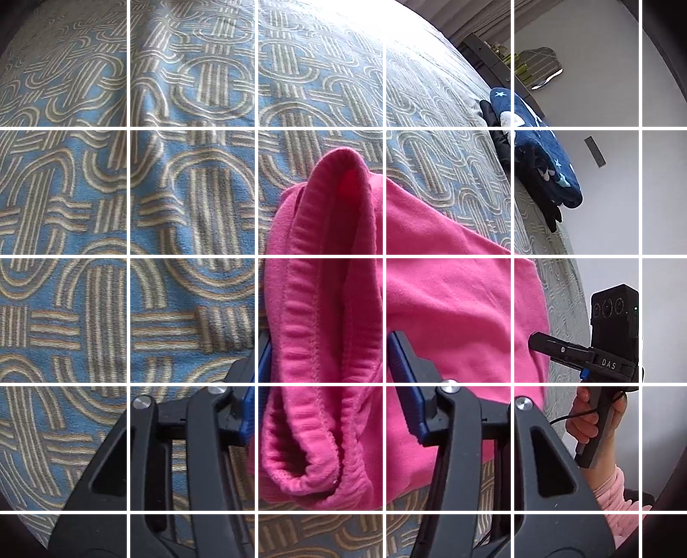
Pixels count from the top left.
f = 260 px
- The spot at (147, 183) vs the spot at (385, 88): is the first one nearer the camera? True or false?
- true
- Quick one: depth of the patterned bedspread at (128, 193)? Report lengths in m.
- 0.105 metres
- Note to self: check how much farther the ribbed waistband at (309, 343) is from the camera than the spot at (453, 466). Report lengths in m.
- 0.051 metres
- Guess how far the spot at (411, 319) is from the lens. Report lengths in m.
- 0.127 metres
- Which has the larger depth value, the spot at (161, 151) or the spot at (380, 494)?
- the spot at (161, 151)
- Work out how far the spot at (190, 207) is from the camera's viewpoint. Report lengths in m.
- 0.122 metres
